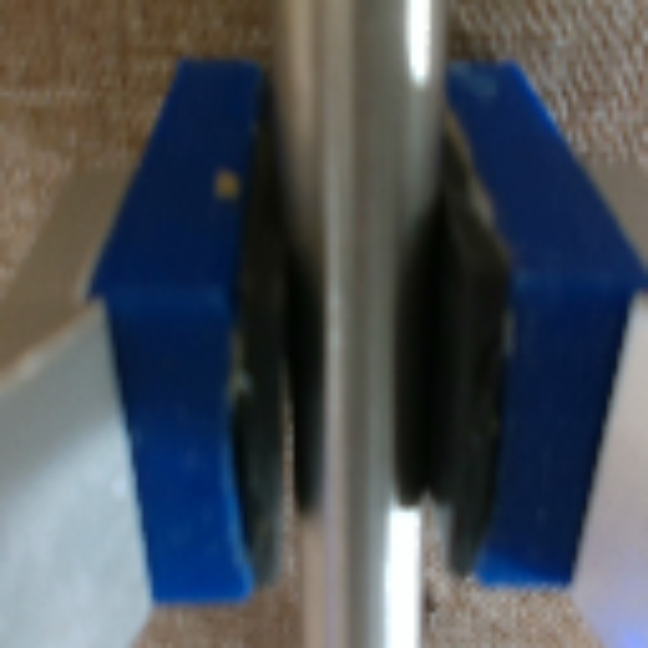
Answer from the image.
pixel [32, 108] camera depth: 18.0 centimetres
pixel [134, 22]/pixel [498, 615] farther from lens: pixel [498, 615]
pixel [255, 604] distance from viewpoint: 23.8 centimetres
depth reading for pixel [574, 129]: 17.1 centimetres
